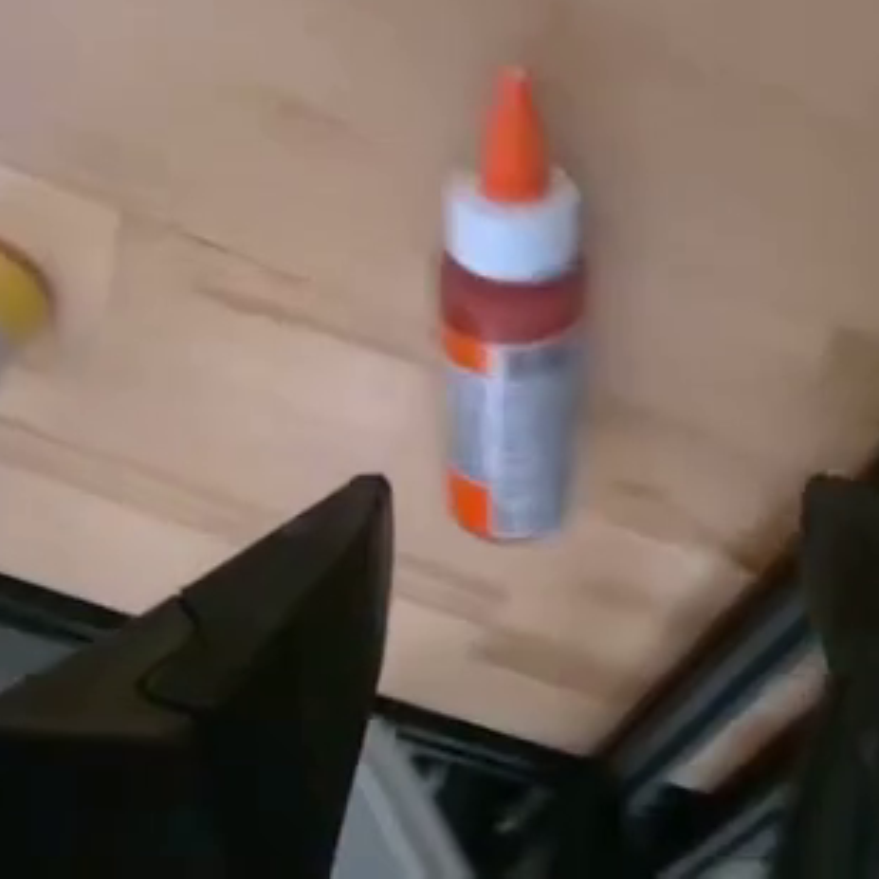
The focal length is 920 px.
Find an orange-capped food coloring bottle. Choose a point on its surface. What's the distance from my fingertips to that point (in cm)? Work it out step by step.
Where the fingertips would meet: at (621, 523), depth ≈ 10.9 cm
Orange-capped food coloring bottle: at (510, 285), depth ≈ 18.8 cm
Forward = object depth - fingertip depth = 18.8 - 10.9 = 7.9 cm
Right of the fingertips ≈ -1.5 cm
Down from the fingertips ≈ -3.5 cm
Straight-line distance = √(forward² + right² + down²) = √(7.9² + (-1.5)² + (-3.5)²) = 8.8 cm
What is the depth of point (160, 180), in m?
0.22
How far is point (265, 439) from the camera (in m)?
0.27
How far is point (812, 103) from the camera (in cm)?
18.5
